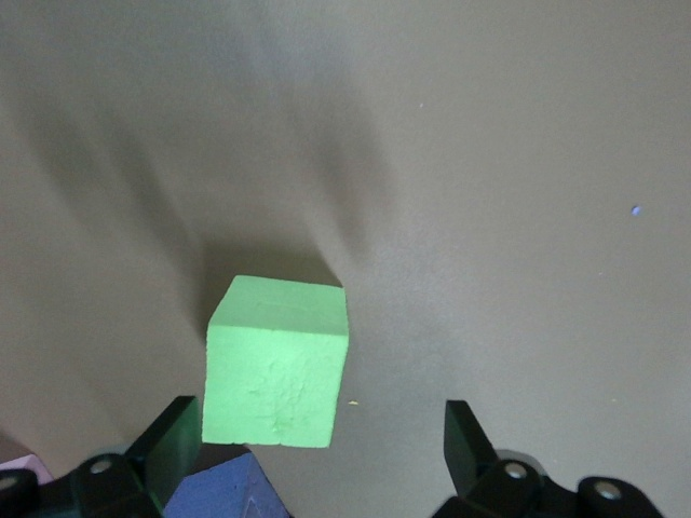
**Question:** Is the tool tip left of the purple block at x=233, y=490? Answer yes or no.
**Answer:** No.

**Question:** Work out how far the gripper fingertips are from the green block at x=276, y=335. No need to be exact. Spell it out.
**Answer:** Four centimetres.

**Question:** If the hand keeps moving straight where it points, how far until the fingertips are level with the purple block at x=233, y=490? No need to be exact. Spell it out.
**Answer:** Seven centimetres.

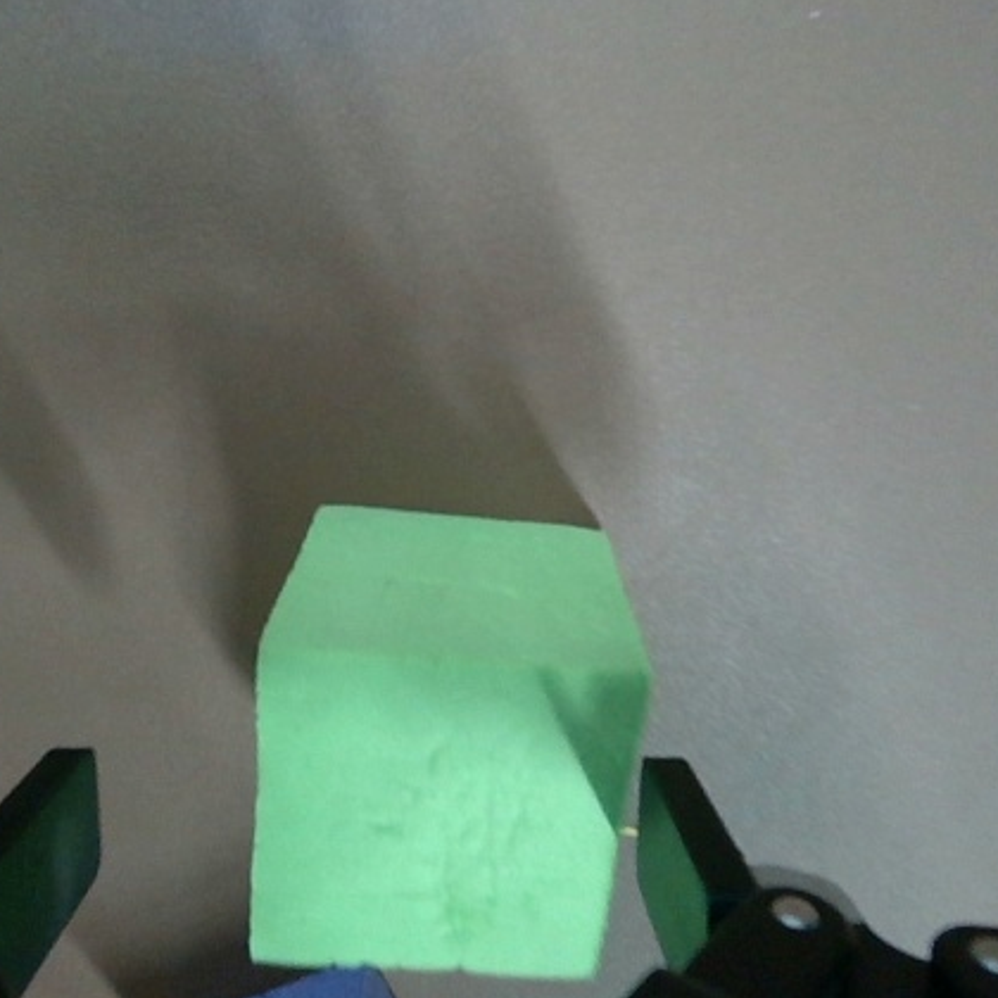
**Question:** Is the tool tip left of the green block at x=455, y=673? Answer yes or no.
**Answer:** Yes.

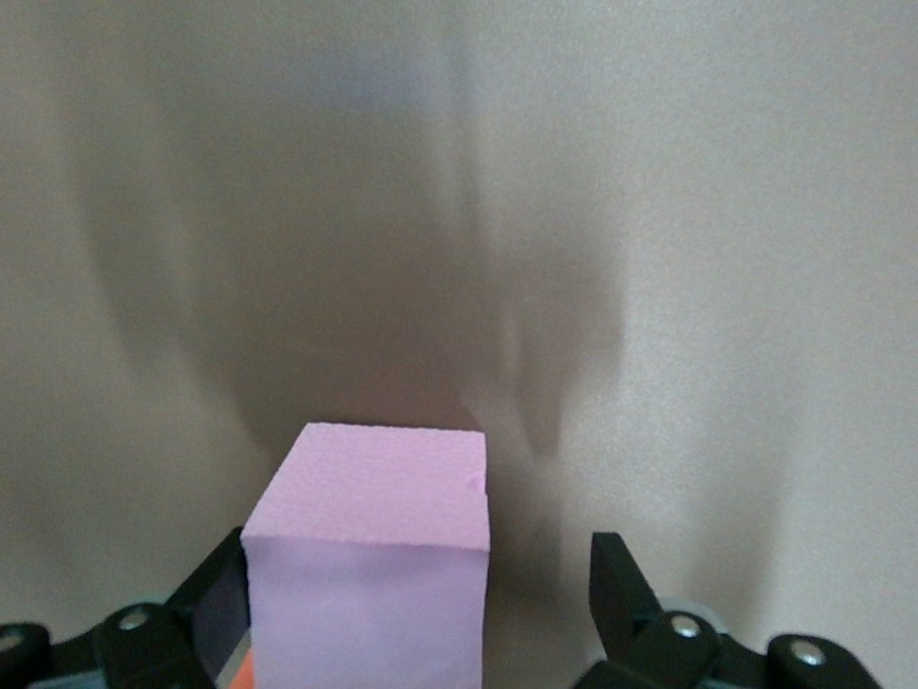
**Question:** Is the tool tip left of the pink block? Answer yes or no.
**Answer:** No.

